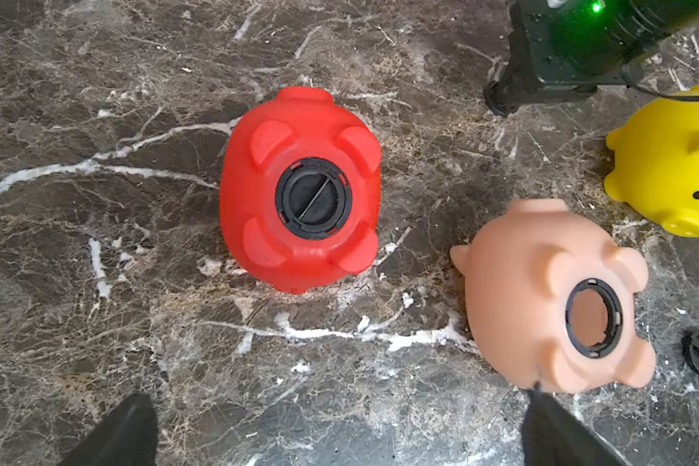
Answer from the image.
The sideways correction needed to align the end effector with the yellow piggy bank at [696, 176] is twenty-eight centimetres to the right.
The sideways correction needed to align the end effector with the red plastic piggy bank at [298, 192] is two centimetres to the left.
In this image, the depth of the yellow piggy bank at [696, 176] is roughly thirty-four centimetres.
